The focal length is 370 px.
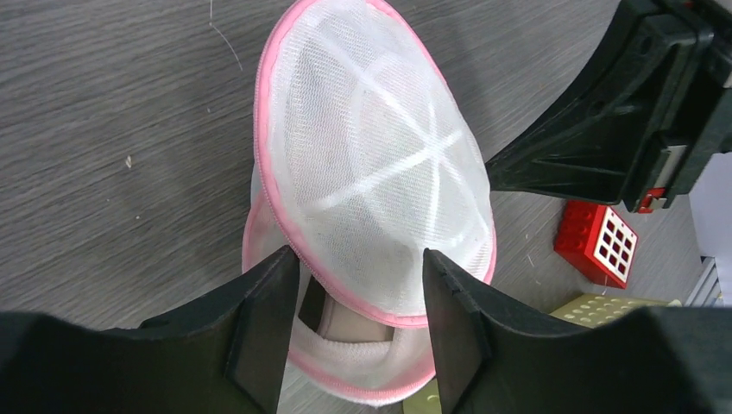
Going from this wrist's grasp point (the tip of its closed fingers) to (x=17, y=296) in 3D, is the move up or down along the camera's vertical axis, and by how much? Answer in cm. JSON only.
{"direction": "down", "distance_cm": 2.1}

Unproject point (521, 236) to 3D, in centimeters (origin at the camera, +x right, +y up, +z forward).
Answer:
(14.9, -2.6, 35.5)

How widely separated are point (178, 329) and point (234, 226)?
155mm

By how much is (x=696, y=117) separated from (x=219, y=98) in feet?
0.780

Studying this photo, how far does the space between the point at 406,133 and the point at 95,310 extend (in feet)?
0.566

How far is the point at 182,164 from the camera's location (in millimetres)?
200

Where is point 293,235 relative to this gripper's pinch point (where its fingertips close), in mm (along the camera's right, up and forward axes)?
(-23, 9, -21)

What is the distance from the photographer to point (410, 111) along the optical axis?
163 millimetres

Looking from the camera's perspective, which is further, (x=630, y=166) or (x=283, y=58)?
(x=630, y=166)

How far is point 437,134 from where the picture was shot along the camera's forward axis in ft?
0.566

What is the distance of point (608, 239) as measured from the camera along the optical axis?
1.235 feet

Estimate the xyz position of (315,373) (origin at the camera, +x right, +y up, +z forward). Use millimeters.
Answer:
(-20, -64, 145)

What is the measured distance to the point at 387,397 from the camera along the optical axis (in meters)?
0.148

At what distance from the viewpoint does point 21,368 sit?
0.110 feet

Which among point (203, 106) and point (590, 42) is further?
point (590, 42)

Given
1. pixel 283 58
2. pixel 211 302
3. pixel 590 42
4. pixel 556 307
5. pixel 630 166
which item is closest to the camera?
pixel 211 302

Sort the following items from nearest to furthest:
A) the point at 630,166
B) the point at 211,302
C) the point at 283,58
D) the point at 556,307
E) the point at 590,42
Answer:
the point at 211,302
the point at 283,58
the point at 630,166
the point at 556,307
the point at 590,42

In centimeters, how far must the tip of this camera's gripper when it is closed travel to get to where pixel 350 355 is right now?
4.4

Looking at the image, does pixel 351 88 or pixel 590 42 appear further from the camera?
pixel 590 42

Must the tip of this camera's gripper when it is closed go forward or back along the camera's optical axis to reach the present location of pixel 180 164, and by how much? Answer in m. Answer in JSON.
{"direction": "forward", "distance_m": 0.050}

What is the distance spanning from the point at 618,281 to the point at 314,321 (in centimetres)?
37.3

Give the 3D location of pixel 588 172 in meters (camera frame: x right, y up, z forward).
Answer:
(0.132, 0.022, 0.219)

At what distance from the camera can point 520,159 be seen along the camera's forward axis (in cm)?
22.2

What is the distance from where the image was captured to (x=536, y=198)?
365 millimetres

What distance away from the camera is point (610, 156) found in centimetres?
20.9

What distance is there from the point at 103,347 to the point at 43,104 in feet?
0.604

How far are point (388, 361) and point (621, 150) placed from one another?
0.556 ft
